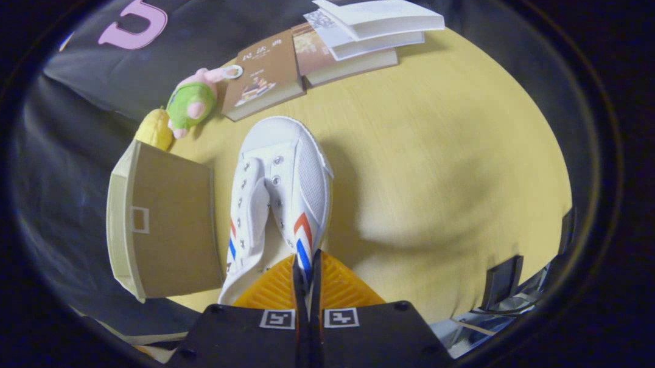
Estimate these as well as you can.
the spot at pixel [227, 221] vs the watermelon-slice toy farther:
Not in the image.
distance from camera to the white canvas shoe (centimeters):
15.0
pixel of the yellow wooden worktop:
[432, 154]
